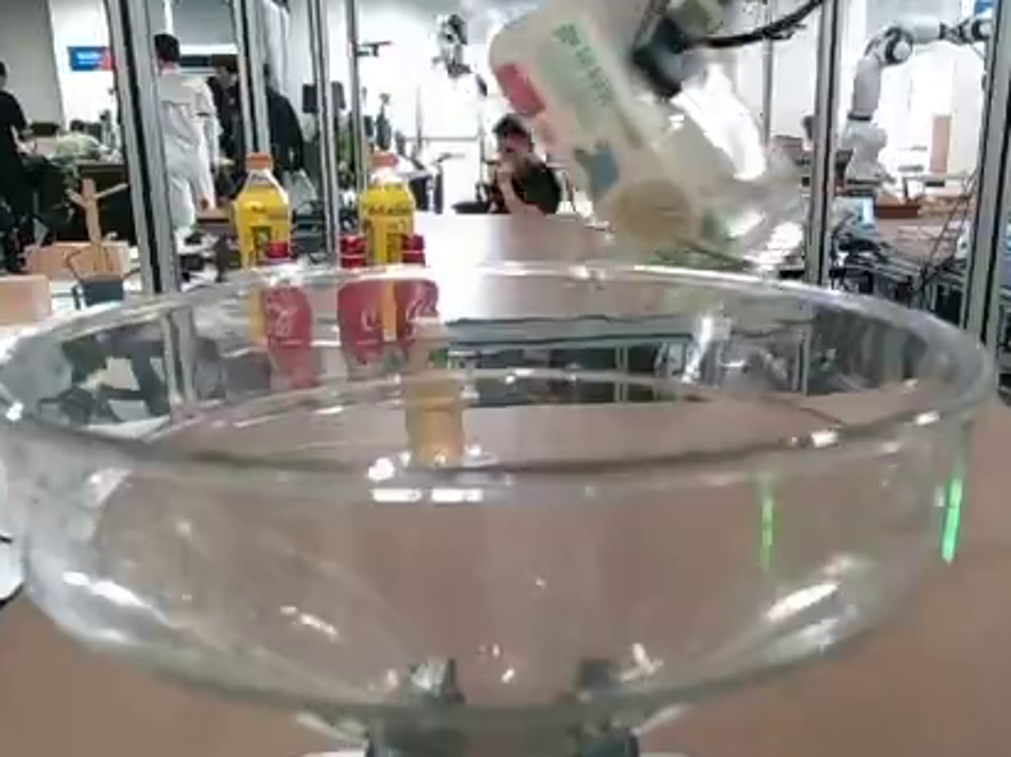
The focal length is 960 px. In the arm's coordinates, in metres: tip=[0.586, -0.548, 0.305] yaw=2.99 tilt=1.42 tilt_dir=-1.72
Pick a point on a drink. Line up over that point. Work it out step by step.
Drink: at (591, 45)
Where the gripper would land: below the image
Offset right in the image ≈ 0.017 m
Offset up in the image ≈ 0.229 m
Image right, in the arm's axes = (cos(yaw), sin(yaw)) = (cos(2.99), sin(2.99)) = (-0.989, 0.151)
Image up, in the arm's axes = (-sin(yaw), cos(yaw)) = (-0.151, -0.989)
Move = offset right × image right + offset up × image up = 0.017 × (-0.989, 0.151) + 0.229 × (-0.151, -0.989) = (-0.051, -0.224) m
Target = tip + move = (0.586, -0.548) + (-0.051, -0.224) = (0.535, -0.772) m
Length of the move = √((-0.051)² + (-0.224)²) = 0.230 m
Lined up to begin with (within 0.02 m)? 0.230 ≥ 0.02, so no
